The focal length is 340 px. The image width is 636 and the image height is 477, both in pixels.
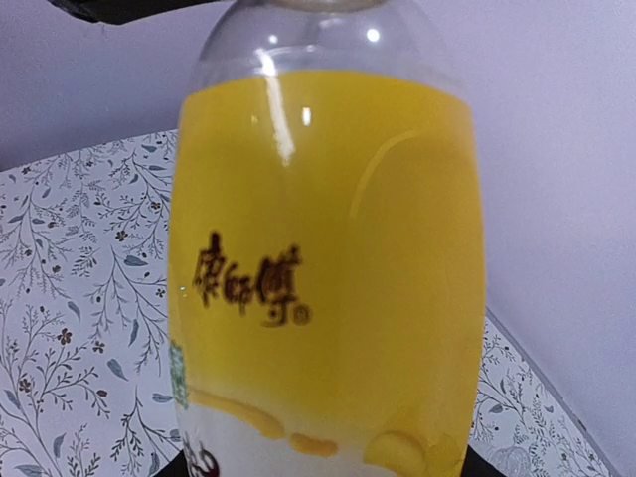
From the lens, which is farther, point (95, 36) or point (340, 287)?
point (95, 36)

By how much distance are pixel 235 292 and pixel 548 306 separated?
0.588 metres

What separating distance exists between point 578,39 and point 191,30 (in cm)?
64.4

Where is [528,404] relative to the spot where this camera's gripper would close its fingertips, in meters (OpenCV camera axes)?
(0.335, 0.219, 0.334)

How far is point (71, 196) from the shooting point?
1.387ft

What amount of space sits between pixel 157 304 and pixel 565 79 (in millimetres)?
623

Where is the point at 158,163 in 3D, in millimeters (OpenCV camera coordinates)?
(-276, -126, 529)

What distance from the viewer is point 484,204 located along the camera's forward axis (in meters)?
0.518

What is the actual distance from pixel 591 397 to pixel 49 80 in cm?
109.5

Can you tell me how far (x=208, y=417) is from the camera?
1.83 inches

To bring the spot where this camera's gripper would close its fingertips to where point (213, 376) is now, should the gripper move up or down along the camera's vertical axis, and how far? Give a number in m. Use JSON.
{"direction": "up", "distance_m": 0.031}

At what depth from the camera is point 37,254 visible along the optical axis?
1.128 feet

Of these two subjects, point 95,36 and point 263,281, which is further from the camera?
point 95,36

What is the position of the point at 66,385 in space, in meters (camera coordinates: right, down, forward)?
(-0.269, 0.158, 0.266)

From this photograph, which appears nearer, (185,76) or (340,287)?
(340,287)

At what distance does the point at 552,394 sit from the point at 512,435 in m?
0.145

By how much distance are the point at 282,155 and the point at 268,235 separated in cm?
1.1

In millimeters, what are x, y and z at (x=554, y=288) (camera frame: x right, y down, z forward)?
(382, 84, 456)

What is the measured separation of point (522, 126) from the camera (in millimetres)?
430

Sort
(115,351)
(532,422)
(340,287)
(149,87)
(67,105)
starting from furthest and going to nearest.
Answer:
(149,87) > (67,105) > (532,422) > (115,351) > (340,287)

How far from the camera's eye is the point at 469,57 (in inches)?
17.88

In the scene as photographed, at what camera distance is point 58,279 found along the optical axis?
337 mm

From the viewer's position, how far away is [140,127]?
23.88 inches

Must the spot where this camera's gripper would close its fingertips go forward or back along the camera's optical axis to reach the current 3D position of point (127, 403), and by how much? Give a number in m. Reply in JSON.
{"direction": "forward", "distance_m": 0.190}

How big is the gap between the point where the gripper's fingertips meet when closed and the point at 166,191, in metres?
0.486

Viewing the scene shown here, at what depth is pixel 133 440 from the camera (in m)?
0.261

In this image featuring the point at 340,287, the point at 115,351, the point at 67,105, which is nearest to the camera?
the point at 340,287
